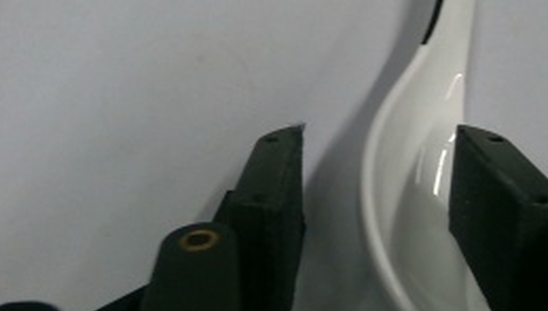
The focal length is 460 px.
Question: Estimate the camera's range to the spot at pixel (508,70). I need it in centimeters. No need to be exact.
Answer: 13cm

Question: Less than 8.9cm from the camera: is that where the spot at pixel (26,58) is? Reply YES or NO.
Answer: NO

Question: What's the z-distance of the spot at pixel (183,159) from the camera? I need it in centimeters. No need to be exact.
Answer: 12cm

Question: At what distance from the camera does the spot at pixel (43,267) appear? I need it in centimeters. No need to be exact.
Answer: 11cm

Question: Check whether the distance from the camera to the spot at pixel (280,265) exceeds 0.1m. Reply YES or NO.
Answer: NO

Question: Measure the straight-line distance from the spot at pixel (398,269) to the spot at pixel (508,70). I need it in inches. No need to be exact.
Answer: 3in

